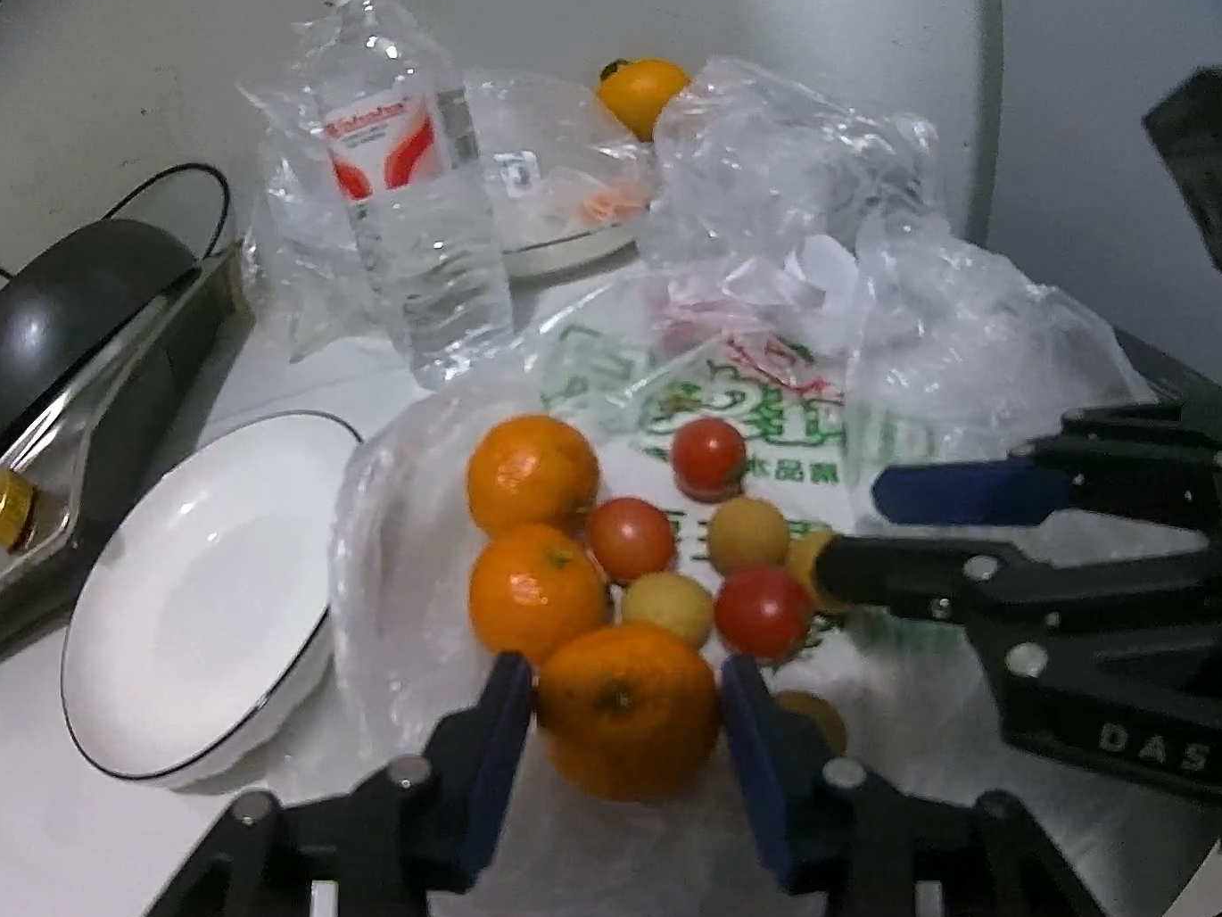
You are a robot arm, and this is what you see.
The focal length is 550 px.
the red tomato at pixel (x=707, y=450) camera distance (inches):
7.1
less depth (the plastic bag at pixel (x=767, y=164) vs the white plate at pixel (x=197, y=640)):
white plate
